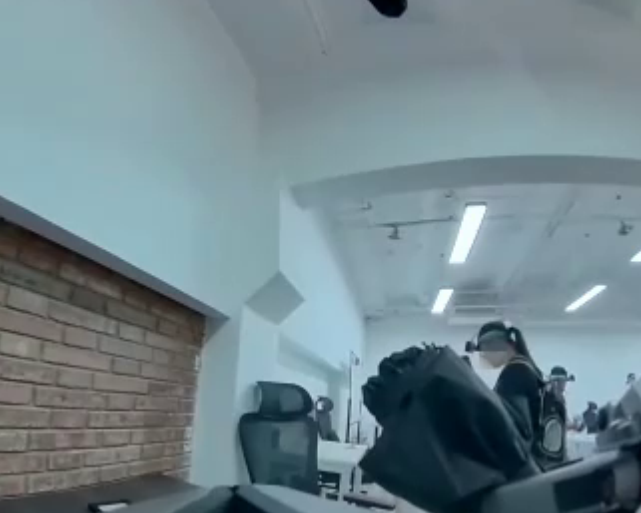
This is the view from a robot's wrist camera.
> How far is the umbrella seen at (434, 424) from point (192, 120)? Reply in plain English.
The distance from the umbrella seen at (434, 424) to point (192, 120) is 129.9 cm.
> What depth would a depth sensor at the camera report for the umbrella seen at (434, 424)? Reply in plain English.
In camera coordinates, the umbrella seen at (434, 424) has a depth of 22.6 cm.
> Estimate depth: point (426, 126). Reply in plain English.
From the lens, point (426, 126) is about 149.3 cm away.
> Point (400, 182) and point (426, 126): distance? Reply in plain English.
The Euclidean distance from point (400, 182) to point (426, 126) measures 29.5 cm.
